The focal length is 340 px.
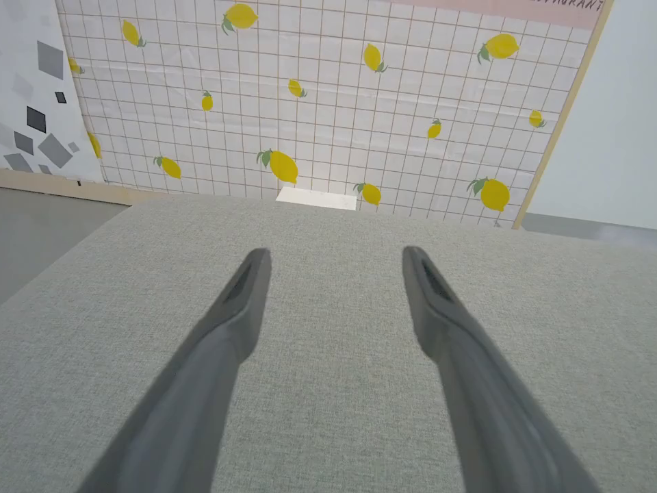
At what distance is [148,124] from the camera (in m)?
0.909

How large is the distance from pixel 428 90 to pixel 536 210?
63.0 centimetres

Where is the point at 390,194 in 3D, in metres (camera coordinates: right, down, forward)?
(0.177, -0.153, 0.950)

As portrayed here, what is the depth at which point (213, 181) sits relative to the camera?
99.1 centimetres

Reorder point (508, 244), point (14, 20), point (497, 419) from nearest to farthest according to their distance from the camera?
point (497, 419), point (508, 244), point (14, 20)

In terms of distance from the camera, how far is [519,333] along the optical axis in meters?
0.275

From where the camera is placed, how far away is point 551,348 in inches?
10.39

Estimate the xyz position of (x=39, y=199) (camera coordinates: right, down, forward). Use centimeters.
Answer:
(-99.4, -16.1, 109.4)

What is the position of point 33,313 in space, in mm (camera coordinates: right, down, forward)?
(-245, 56, 267)

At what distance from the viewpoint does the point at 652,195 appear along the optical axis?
1052 mm

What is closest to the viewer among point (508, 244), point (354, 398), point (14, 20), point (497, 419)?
point (497, 419)

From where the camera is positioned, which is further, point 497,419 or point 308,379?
point 308,379

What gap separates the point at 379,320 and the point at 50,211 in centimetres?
123.4

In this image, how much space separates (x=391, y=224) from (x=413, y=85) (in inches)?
20.62

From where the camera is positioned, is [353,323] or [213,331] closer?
[213,331]

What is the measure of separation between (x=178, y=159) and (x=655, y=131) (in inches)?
55.66

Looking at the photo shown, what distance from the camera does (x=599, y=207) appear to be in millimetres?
1095

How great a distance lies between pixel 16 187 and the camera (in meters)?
1.110

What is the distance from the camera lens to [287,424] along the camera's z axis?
8.02 inches

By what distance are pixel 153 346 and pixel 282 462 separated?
0.412 ft

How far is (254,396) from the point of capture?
21.6 centimetres

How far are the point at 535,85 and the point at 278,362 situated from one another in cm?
86.6
